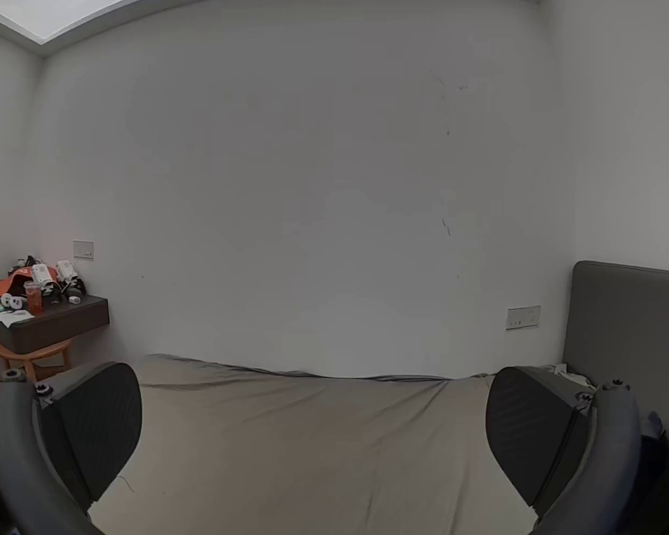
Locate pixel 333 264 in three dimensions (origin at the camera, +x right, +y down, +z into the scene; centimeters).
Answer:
(-0.2, -1.2, 124.2)

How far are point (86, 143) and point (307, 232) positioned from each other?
134.6 cm

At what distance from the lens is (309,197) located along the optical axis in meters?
1.212

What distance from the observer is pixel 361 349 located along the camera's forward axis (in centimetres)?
128.3

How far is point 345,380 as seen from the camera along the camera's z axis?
127.0cm

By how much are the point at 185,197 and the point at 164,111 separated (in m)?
0.454

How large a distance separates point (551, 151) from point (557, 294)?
0.652 metres

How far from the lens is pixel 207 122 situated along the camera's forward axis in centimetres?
119.2

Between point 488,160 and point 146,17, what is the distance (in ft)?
6.468

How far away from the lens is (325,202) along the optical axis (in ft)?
3.974

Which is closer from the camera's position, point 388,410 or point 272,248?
point 388,410

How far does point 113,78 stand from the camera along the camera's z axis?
118.2 cm

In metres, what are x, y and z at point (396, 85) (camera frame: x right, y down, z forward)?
(0.273, -0.752, 1.131)

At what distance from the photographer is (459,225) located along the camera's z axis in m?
1.194

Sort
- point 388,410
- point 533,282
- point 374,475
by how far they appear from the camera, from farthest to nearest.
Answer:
point 533,282 > point 388,410 > point 374,475

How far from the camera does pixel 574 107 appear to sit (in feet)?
3.398

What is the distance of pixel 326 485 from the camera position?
672 millimetres

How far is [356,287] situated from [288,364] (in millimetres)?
453

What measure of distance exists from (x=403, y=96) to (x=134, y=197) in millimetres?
1322

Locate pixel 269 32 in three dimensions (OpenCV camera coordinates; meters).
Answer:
(-0.295, -1.073, 1.121)

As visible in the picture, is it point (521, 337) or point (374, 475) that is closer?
point (374, 475)

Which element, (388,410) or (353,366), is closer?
(388,410)

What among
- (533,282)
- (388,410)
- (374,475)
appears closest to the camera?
(374,475)
